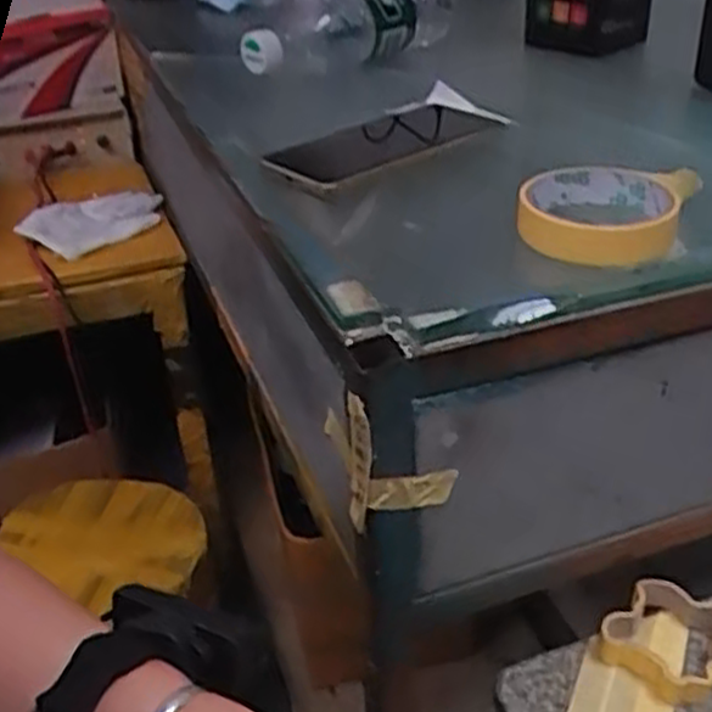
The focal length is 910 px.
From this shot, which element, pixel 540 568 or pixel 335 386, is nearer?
pixel 335 386

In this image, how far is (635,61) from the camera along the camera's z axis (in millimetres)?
788

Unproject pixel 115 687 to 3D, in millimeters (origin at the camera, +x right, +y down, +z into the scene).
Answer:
(-93, 127, 350)

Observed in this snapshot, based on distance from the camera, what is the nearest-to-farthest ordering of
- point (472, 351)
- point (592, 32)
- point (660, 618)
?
1. point (472, 351)
2. point (660, 618)
3. point (592, 32)

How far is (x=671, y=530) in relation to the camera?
549 millimetres

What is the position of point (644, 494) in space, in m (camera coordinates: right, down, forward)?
(0.167, 0.081, 0.518)

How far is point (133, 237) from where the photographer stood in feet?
3.131

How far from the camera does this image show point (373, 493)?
44.4cm

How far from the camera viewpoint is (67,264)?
2.949 ft

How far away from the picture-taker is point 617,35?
80.3cm

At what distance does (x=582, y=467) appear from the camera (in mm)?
495

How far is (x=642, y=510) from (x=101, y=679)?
0.318 m

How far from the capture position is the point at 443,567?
484 mm

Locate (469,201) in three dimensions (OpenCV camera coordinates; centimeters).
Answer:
(10.1, -13.8, 80.7)

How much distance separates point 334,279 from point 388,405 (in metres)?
0.074

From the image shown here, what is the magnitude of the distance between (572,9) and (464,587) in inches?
21.00

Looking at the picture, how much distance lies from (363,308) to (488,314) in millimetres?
60

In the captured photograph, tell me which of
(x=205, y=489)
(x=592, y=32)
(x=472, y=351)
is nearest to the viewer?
(x=472, y=351)

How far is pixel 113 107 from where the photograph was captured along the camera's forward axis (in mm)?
1111

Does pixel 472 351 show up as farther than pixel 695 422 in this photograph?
No

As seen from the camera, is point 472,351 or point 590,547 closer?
point 472,351

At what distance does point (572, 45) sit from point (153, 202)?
1.533 feet

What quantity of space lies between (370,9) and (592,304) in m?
0.445
